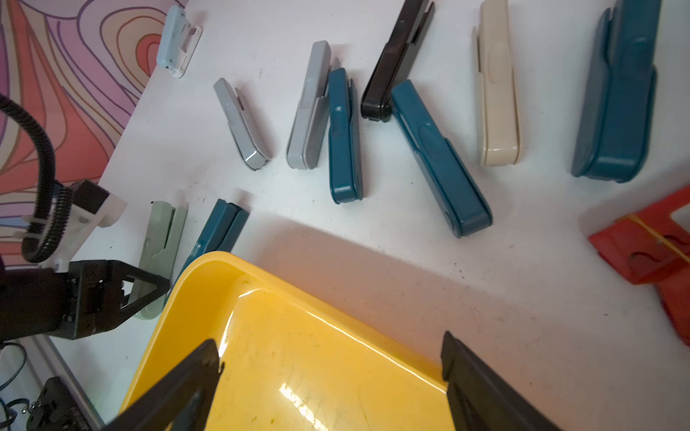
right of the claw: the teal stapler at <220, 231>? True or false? False.
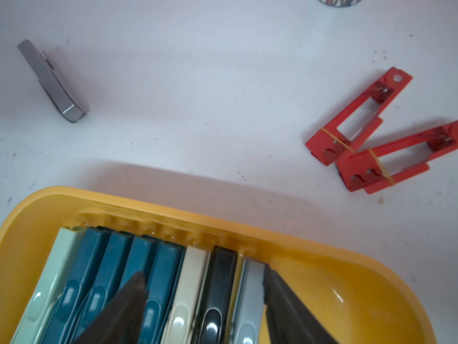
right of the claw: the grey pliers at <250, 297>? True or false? True.
